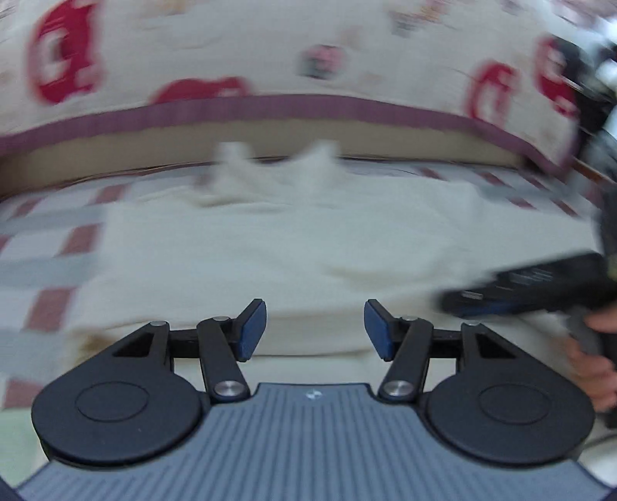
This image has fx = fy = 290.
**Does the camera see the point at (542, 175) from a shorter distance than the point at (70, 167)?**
no

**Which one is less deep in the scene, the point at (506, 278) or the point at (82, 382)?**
the point at (82, 382)

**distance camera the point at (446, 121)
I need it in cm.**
56.8 cm

